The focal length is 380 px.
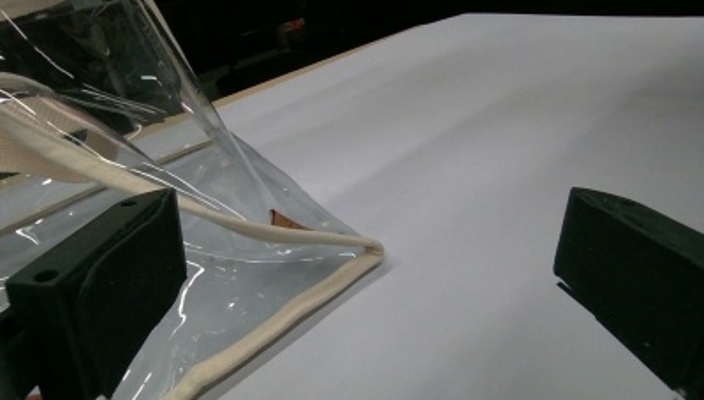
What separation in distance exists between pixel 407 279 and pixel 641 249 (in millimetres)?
129

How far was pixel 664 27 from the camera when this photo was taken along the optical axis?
46.7 cm

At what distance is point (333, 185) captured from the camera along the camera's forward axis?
0.901 feet

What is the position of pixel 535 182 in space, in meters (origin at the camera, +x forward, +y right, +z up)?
(0.245, 0.117, 0.011)

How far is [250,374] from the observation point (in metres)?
0.160

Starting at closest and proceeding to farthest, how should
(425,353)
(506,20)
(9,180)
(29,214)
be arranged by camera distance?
(425,353) < (29,214) < (9,180) < (506,20)

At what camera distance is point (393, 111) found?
1.208 ft

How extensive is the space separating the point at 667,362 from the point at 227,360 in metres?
0.147

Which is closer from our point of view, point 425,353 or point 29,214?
point 425,353

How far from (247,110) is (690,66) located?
1.448ft

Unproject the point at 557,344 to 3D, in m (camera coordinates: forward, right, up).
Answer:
(0.154, 0.082, -0.058)

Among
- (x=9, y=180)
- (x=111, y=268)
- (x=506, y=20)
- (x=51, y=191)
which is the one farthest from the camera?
(x=506, y=20)

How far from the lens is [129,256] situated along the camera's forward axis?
68 millimetres

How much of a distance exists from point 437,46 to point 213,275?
462mm

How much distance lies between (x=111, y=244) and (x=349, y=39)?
1793 millimetres

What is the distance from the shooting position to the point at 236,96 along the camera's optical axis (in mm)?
491

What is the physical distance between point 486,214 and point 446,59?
12.78 inches

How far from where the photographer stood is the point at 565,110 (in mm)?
322

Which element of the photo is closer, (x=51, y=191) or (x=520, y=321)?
(x=520, y=321)

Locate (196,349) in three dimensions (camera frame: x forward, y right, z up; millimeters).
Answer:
(175, -72, -69)

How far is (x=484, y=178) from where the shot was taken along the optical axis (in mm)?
256

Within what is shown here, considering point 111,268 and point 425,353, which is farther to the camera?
point 425,353

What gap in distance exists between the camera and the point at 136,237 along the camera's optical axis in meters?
0.070
